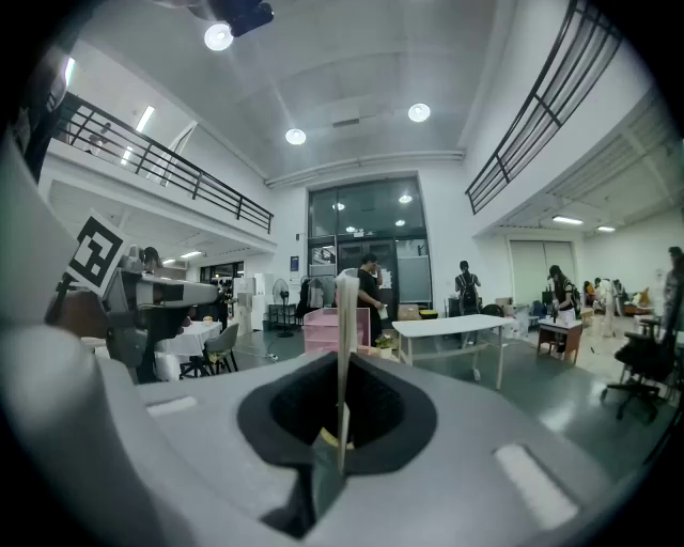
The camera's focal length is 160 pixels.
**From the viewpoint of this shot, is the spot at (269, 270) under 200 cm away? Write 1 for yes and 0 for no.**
0

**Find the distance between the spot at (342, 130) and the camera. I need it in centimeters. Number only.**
332.4

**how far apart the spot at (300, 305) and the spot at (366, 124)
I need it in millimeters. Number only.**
5052

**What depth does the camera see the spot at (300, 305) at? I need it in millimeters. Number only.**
4352

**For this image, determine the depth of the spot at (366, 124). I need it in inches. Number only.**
123.2

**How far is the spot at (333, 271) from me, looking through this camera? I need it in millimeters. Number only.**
4629

